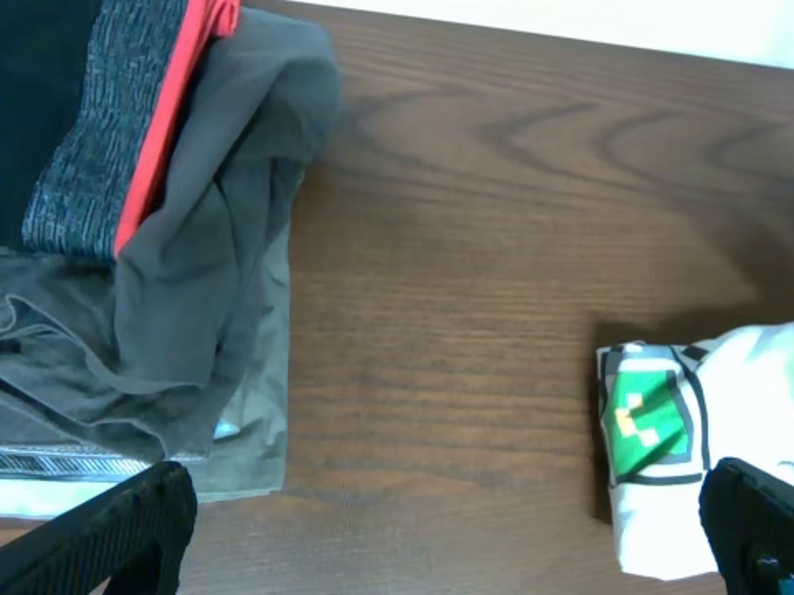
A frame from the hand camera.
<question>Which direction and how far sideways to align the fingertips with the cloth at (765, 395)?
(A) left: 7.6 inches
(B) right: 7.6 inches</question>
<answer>(B)</answer>
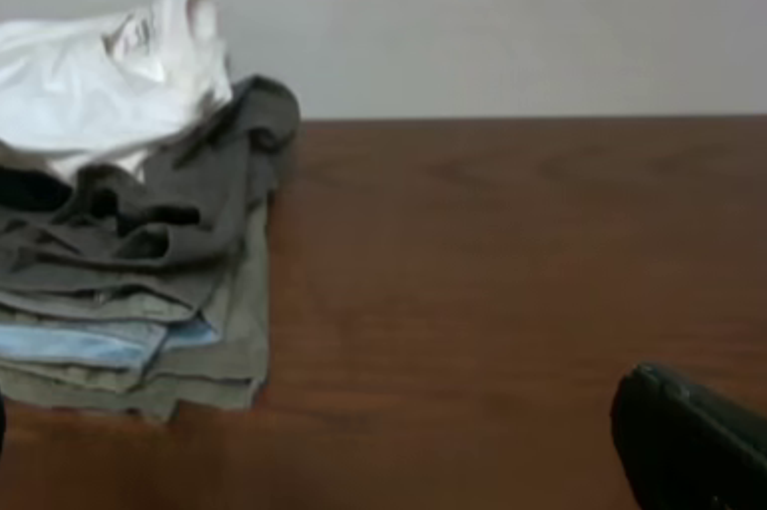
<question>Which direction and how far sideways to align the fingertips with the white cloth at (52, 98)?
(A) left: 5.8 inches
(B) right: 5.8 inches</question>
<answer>(A)</answer>
